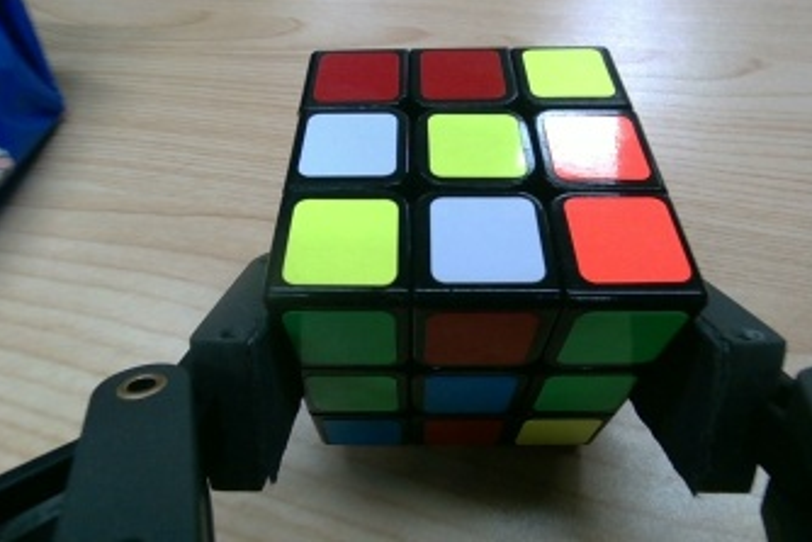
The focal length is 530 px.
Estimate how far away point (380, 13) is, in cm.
20.8
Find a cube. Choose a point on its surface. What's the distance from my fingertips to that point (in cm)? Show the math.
Where the fingertips would meet: at (458, 290), depth ≈ 11.2 cm
Cube: at (475, 156), depth ≈ 7.1 cm
Forward = object depth - fingertip depth = 7.1 - 11.2 = -4.1 cm
Right of the fingertips ≈ -0.1 cm
Down from the fingertips ≈ -2.1 cm
Total distance = sqrt(forward^2 + right^2 + down^2) = sqrt((-4.1)^2 + (-0.1)^2 + (-2.1)^2) = 4.6 cm
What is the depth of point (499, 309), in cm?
6.1
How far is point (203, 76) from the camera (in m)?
0.191
